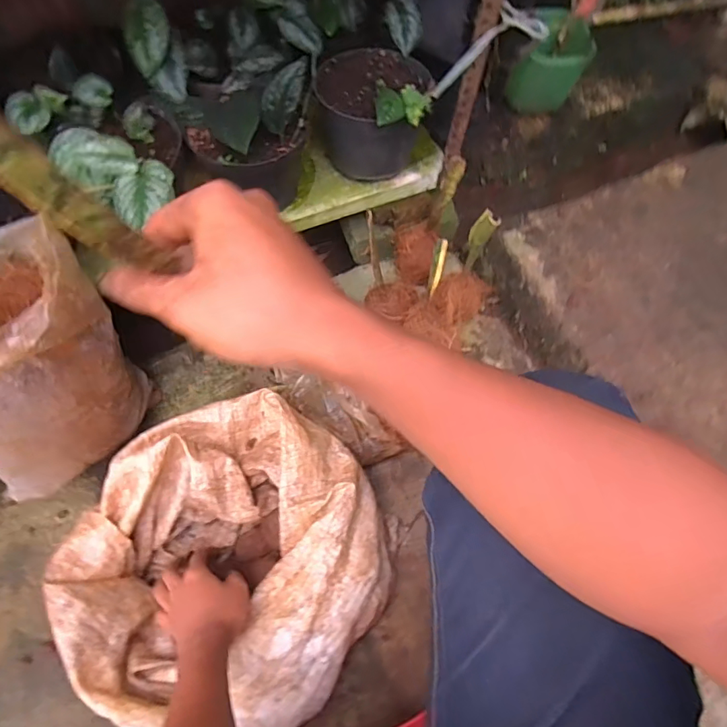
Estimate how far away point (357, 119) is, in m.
0.720
